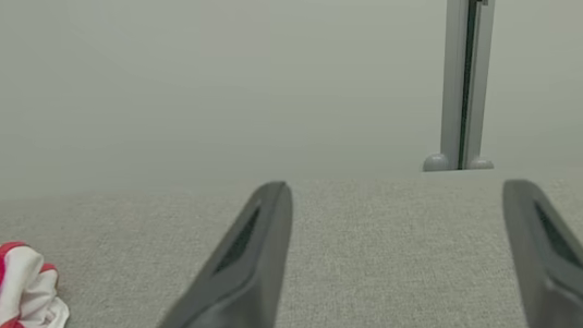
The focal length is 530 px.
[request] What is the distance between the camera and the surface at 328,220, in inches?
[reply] 16.0 in
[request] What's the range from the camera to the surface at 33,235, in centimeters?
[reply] 44.4 cm
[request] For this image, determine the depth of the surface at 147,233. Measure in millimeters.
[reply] 420 mm
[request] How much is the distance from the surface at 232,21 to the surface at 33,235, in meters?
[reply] 0.407 m
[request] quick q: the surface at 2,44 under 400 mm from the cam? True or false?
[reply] false
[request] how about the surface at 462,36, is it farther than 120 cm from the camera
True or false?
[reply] false
